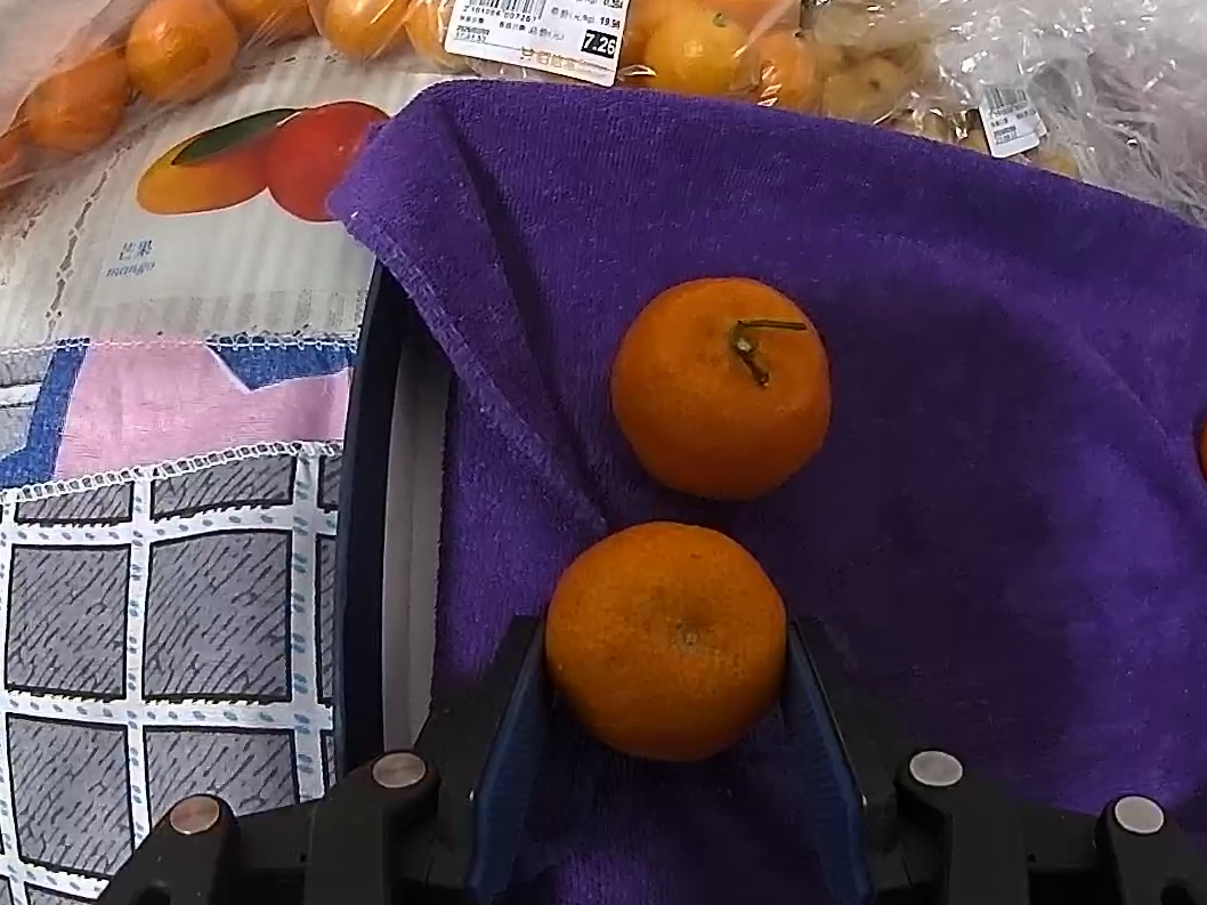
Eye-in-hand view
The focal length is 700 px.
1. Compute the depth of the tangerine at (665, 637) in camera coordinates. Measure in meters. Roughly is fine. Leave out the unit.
0.10
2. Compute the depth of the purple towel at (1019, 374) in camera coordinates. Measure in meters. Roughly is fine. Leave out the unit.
0.18
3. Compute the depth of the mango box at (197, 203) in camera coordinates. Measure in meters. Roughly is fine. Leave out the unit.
0.15
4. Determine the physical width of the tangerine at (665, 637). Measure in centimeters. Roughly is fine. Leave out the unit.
4
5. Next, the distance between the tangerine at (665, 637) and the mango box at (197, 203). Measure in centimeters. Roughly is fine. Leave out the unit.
17
